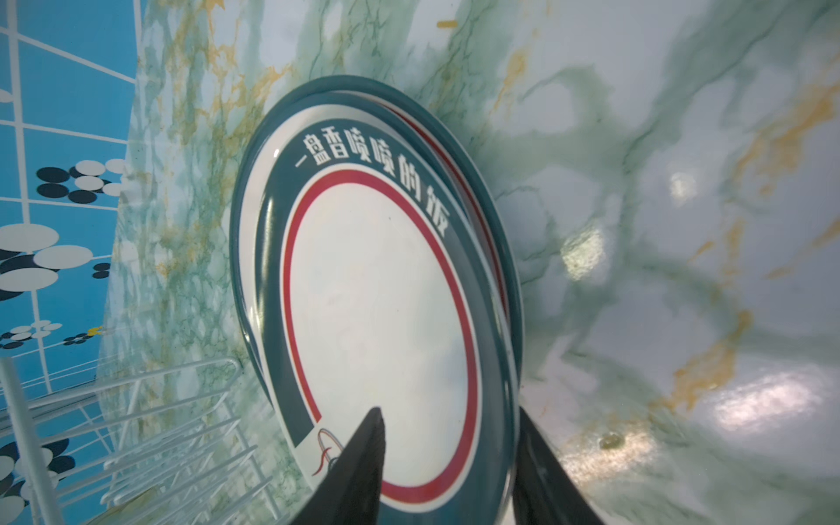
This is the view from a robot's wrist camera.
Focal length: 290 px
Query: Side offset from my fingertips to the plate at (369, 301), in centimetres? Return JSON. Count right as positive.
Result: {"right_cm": -3.4}
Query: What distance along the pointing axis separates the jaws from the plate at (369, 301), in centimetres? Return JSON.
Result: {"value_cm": 5.5}
